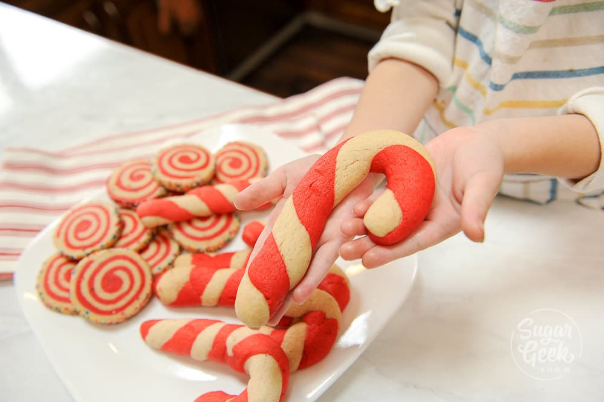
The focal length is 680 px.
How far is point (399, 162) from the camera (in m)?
0.395
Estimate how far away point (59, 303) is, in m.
0.480
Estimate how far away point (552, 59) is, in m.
0.457
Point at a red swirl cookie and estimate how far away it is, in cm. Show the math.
Position in the image: (110, 286)
Edges: (71, 301), (150, 269)
Span in the image = sqrt((150 - 71)^2 + (301 - 269)^2) = 85 px
True span: about 6.0 cm
Depth = focal length * true span / span in the image = 680 * 6.0 / 85 = 48.0 cm
